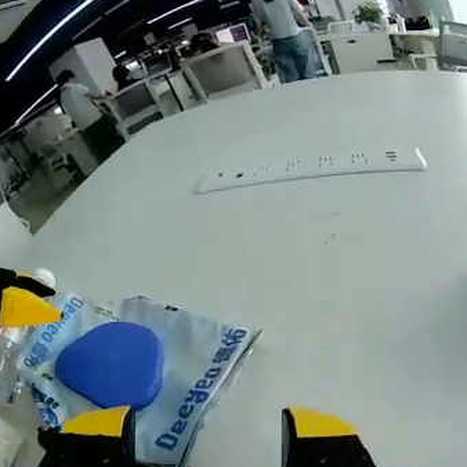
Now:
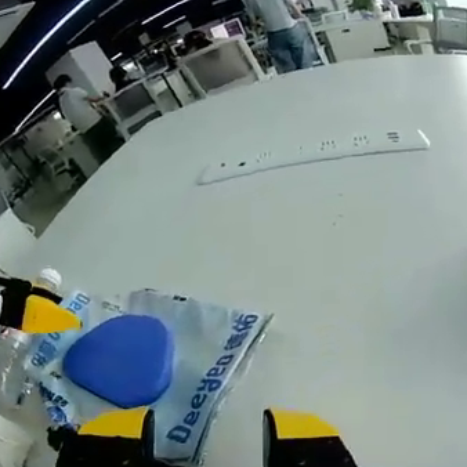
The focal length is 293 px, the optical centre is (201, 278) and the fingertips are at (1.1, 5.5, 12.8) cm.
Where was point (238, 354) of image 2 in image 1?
[225, 368]
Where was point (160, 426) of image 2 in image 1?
[149, 432]
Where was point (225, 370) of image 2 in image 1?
[213, 383]
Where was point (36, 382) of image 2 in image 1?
[28, 382]
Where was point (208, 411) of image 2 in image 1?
[195, 421]
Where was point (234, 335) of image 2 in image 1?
[222, 348]
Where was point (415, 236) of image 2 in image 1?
[405, 259]
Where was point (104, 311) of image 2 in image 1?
[97, 316]
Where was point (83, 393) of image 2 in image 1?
[74, 396]
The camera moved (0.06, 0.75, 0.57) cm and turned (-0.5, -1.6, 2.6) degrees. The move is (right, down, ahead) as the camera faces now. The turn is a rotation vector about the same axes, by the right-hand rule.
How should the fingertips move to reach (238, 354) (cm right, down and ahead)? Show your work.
Same point in image 1: (225, 368)
Lens distortion: too large to triangulate
Depth by eye ≈ 15.1 cm
Right of the camera = (x - centre x) × depth / focal length = (238 - 201) × 15.1 / 293 = 1.9 cm
Down from the camera = (y - centre y) × depth / focal length = (354 - 278) × 15.1 / 293 = 3.9 cm
From the fingertips = (right, down, depth) - fingertips = (1.9, 3.9, 15.1) - (1.1, 5.5, 12.8) = (0.8, -1.6, 2.3) cm
Between the fingers? no
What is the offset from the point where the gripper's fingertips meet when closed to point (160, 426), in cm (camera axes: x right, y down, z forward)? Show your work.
Same point in image 1: (149, 432)
Lens distortion: too large to triangulate
Depth by eye ≈ 13.7 cm
Right of the camera ≈ -2.1 cm
Down from the camera ≈ 7.7 cm
From the fingertips = (right, down, depth) - fingertips = (-2.1, 7.7, 13.7) - (1.1, 5.5, 12.8) = (-3.2, 2.2, 0.9) cm
Between the fingers? no
